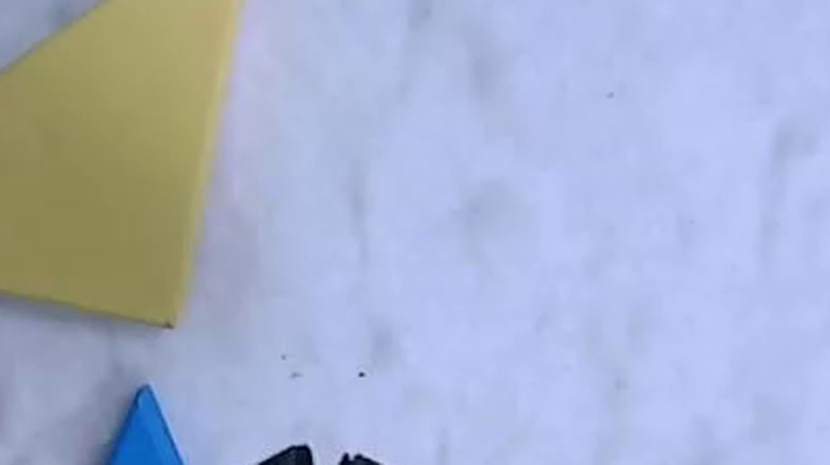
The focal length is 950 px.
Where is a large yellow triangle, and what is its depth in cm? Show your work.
Position in the image: (49, 187)
Endpoints: (8, 69), (178, 313)
Apparent size = √((178 − 8)² + (313 − 69)²) = 297 px
Actual size ≈ 4.7 cm
Depth = focal length × actual size ÷ apparent size = 950 × 4.7 ÷ 297 = 15.0 cm
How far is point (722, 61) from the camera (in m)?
0.16
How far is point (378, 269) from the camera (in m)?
0.16
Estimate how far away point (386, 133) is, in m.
0.16
